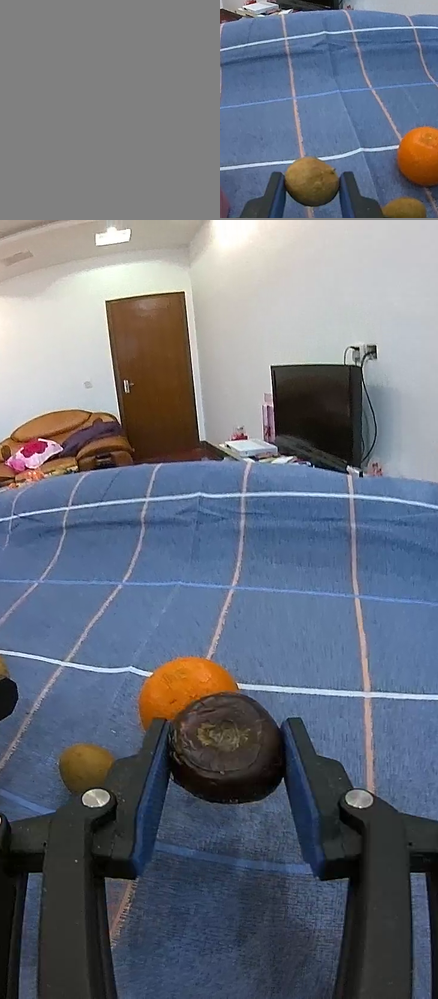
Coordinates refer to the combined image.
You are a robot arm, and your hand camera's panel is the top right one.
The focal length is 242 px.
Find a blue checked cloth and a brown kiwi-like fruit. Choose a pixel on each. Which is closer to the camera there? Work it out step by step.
Blue checked cloth: pixel (318, 85), depth: about 27.7 cm
Brown kiwi-like fruit: pixel (311, 181), depth: about 11.0 cm
Comparison: 11.0 < 27.7
Closer to the camera: brown kiwi-like fruit
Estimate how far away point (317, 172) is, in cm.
11.3
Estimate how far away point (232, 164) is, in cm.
19.5
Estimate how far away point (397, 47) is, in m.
0.299
